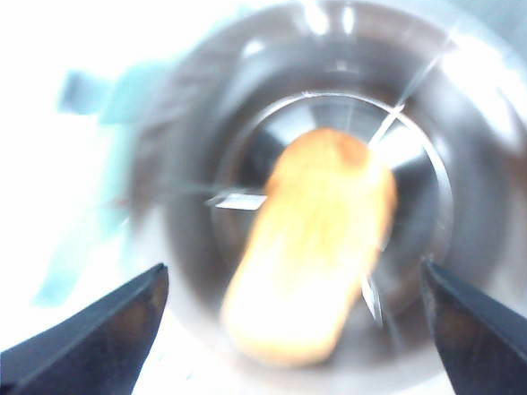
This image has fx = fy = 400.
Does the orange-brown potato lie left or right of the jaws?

Right

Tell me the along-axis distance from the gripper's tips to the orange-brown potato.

About 4.4 cm

